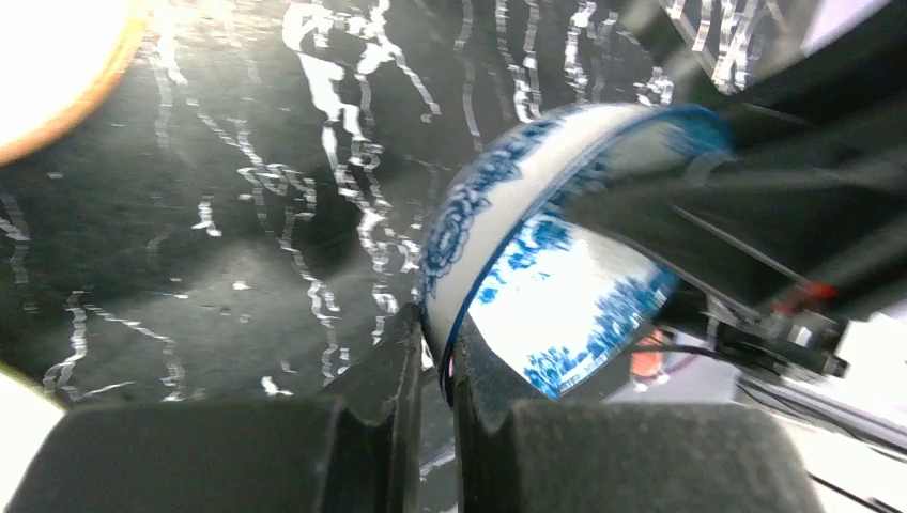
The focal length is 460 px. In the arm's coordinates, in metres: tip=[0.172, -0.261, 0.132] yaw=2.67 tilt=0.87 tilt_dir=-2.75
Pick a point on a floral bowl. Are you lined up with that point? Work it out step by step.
Floral bowl: pixel (558, 291)
Spot straight below the gripper: (302, 250)
Gap right in the image ≈ 0.057 m
Gap up in the image ≈ -0.002 m
Image right, in the arm's axes = (cos(yaw), sin(yaw)) = (cos(2.67), sin(2.67)) = (-0.891, 0.454)
Image up, in the arm's axes = (-sin(yaw), cos(yaw)) = (-0.454, -0.891)
Move = gap right × image right + gap up × image up = 0.057 × (-0.891, 0.454) + (-0.002) × (-0.454, -0.891) = (-0.050, 0.028) m
Target = tip + move = (0.172, -0.261) + (-0.050, 0.028) = (0.122, -0.233) m
Length of the move = √((-0.050)² + 0.028²) = 0.057 m
Lined up (within 0.02 m)? 0.057 ≥ 0.02, so no
